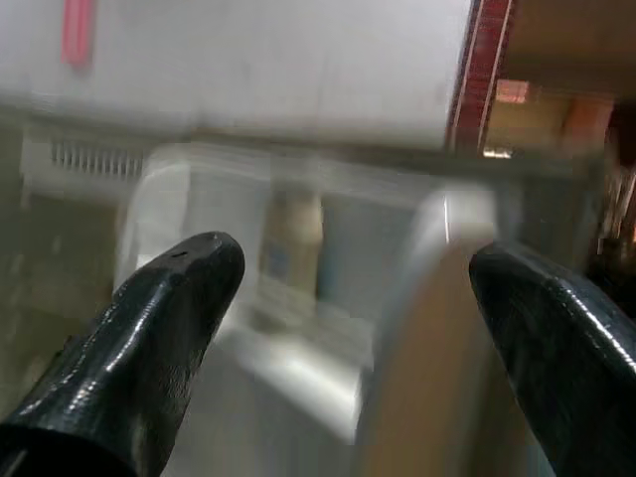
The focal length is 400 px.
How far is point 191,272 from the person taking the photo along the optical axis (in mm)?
77

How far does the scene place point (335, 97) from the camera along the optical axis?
2.957 ft

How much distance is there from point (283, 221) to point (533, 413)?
0.200 m

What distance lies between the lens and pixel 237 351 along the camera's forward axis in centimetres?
26.6

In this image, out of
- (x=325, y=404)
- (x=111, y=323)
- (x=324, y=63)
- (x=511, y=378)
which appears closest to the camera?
(x=111, y=323)

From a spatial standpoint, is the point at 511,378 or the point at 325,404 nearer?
the point at 511,378

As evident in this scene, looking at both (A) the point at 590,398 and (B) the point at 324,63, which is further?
(B) the point at 324,63

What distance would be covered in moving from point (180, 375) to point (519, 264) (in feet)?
0.231

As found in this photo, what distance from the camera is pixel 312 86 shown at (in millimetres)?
912

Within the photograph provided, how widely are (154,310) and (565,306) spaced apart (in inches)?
2.70

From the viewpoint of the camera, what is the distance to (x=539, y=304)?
0.245 ft

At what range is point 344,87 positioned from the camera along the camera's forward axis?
2.938 ft

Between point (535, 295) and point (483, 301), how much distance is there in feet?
0.070

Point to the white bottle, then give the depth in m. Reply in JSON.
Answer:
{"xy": [290, 253], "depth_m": 0.264}

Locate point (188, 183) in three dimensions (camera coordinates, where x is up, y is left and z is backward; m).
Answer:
(0.054, 0.138, -0.427)

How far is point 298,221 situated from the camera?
258 mm

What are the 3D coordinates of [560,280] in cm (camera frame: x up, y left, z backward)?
(-0.8, -4.4, -7.3)

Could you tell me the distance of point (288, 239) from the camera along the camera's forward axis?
263 millimetres
